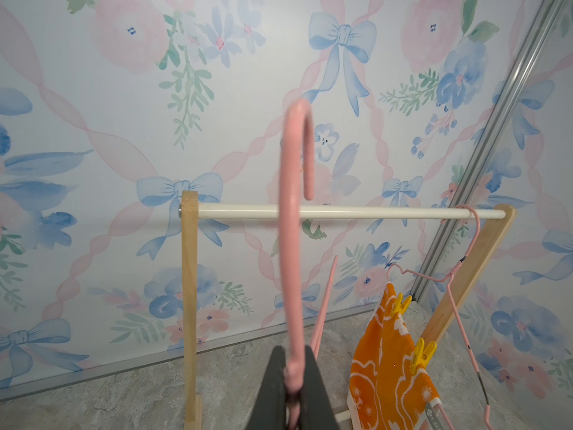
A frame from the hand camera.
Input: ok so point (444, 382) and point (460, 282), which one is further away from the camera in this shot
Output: point (444, 382)
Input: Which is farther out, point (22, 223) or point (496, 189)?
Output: point (496, 189)
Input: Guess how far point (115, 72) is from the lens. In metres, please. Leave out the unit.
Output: 0.345
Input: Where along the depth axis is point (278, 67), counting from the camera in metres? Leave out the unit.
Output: 0.420
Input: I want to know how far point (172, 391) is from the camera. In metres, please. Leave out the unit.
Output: 0.488
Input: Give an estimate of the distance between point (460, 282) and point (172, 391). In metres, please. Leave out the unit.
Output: 0.577
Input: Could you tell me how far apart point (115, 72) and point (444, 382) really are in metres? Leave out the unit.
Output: 0.904
